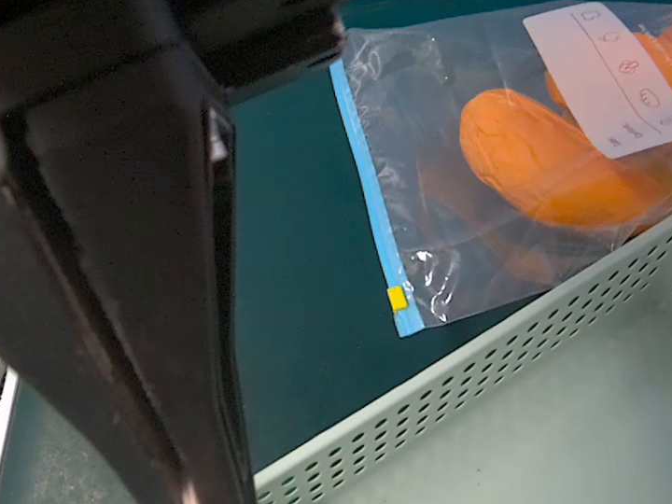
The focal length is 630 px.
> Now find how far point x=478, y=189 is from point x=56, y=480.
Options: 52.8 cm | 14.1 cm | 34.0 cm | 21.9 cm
34.0 cm
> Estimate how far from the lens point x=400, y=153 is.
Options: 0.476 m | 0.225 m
0.476 m
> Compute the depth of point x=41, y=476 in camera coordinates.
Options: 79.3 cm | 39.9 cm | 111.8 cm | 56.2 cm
39.9 cm
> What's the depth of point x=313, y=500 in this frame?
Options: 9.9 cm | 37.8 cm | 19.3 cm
37.8 cm
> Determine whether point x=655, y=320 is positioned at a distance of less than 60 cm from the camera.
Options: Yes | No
Yes
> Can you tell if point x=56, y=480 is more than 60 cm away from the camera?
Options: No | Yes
No
